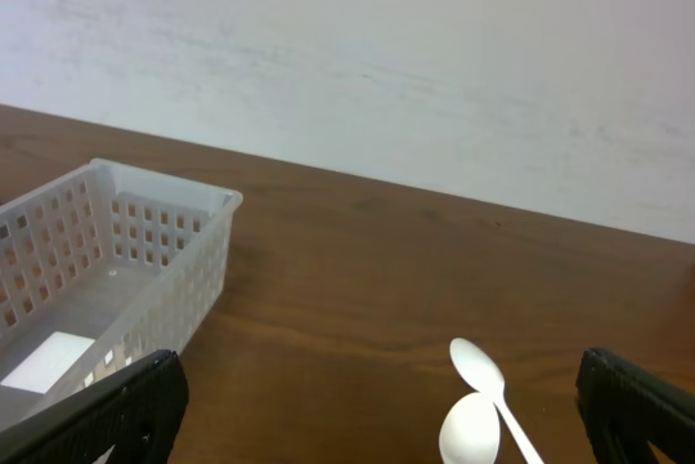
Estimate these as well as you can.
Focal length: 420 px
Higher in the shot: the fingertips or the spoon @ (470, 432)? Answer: In the shot, the fingertips appear higher than the spoon @ (470, 432).
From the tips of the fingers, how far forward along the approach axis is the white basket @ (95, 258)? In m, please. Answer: It's 0.234 meters.
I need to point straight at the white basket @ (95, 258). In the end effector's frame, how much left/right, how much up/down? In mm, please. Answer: Move 235 millimeters to the left and 95 millimeters down.
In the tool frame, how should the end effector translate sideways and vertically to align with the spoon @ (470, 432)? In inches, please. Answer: The alignment correction needed for the spoon @ (470, 432) in gripper coordinates is 2.5 inches to the right and 6.5 inches down.
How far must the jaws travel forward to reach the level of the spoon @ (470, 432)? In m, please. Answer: Approximately 0.125 meters.
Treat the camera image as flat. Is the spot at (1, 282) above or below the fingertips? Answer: The spot at (1, 282) appears above the fingertips in the camera image.
